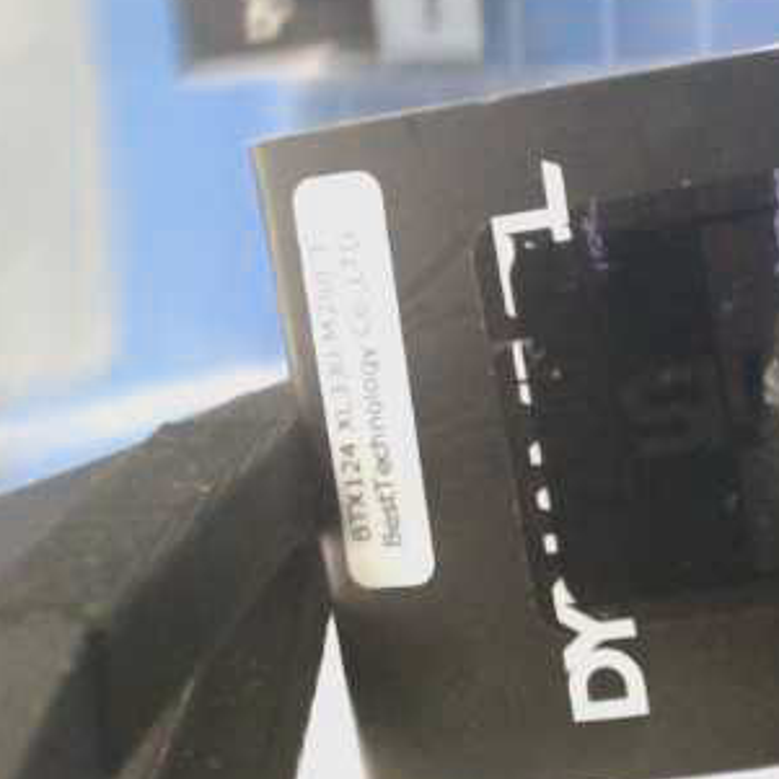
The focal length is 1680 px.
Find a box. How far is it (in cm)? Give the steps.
Location: (570, 327)
Edges: (531, 94), (645, 778)
Size in pixels = sqrt((645 - 531)**2 + (778 - 94)**2) = 693 px
Actual size ~ 5.4 cm
Depth = focal length * actual size / size in pixels = 1680 * 5.4 / 693 = 13.1 cm
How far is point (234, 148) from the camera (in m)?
0.379
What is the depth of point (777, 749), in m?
0.131
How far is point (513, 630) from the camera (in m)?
0.133
